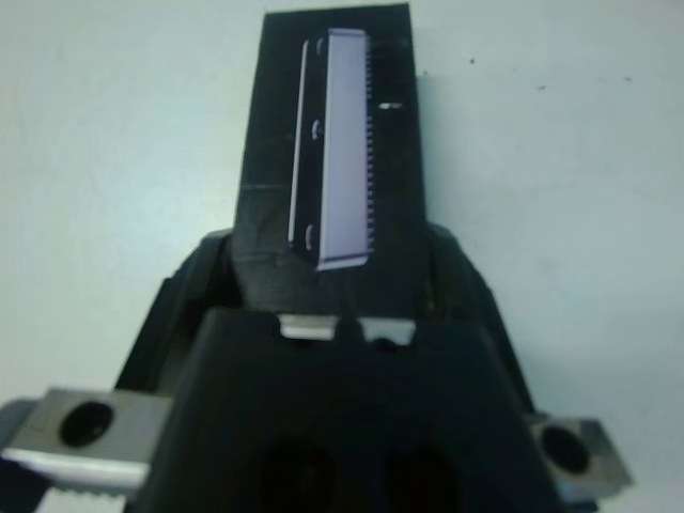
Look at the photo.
> Of the surface at column 314, row 203 and the surface at column 68, row 384, which sits deeper in the scene?
the surface at column 68, row 384
> For this image, determine the depth of the surface at column 469, row 228. Use mm.
The depth is 141 millimeters.
> What's the distance from my viewpoint to the surface at column 156, row 77? Use mm.
Maybe 173 millimeters.
